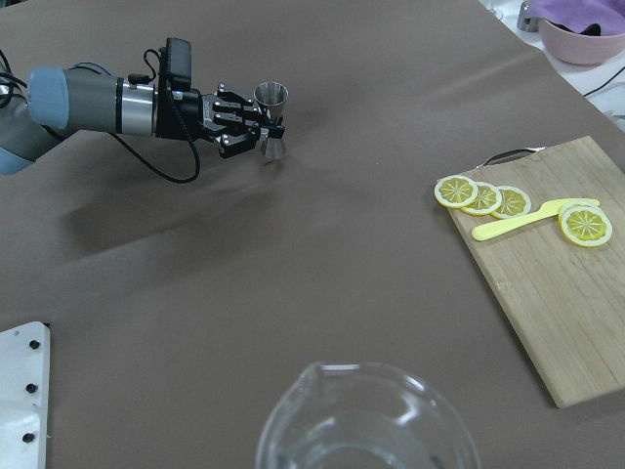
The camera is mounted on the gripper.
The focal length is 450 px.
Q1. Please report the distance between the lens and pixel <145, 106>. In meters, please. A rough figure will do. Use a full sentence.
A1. The range from the camera to pixel <145, 106> is 0.59 m.

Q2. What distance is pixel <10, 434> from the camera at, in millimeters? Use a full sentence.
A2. The estimated depth of pixel <10, 434> from the camera is 526 mm.

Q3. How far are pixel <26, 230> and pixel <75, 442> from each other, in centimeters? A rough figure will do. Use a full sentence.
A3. The segment joining pixel <26, 230> and pixel <75, 442> has a length of 37 cm.

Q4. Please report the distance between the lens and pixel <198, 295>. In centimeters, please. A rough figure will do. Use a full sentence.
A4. Looking through the camera, pixel <198, 295> is about 62 cm away.

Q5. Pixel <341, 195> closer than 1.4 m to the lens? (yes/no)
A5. yes

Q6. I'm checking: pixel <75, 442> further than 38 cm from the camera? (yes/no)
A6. yes

